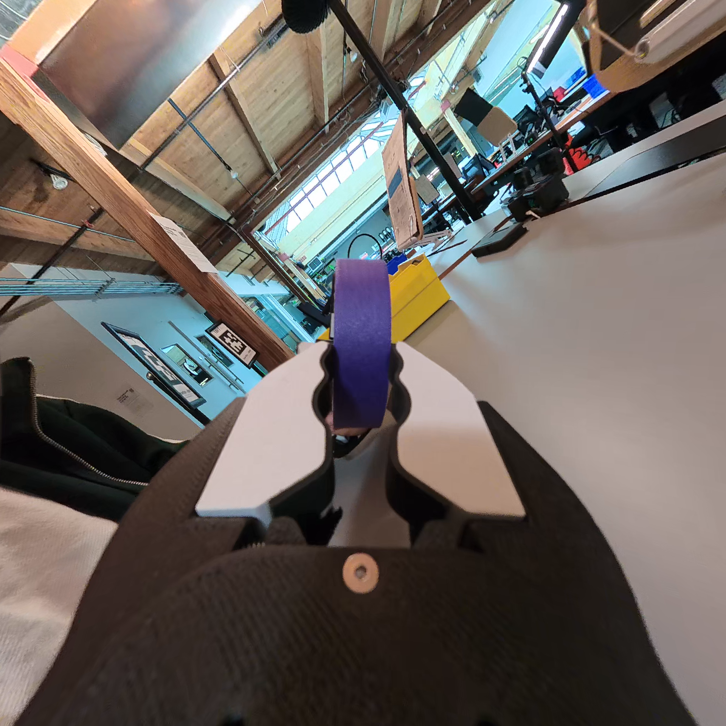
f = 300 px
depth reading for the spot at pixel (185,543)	5.8 cm
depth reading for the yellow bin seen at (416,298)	57.8 cm
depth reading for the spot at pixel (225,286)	196.4 cm
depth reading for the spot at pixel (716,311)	18.6 cm
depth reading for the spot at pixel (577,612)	5.0 cm
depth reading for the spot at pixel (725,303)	18.5 cm
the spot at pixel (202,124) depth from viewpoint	372.7 cm
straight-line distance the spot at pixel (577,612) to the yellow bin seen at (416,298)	55.7 cm
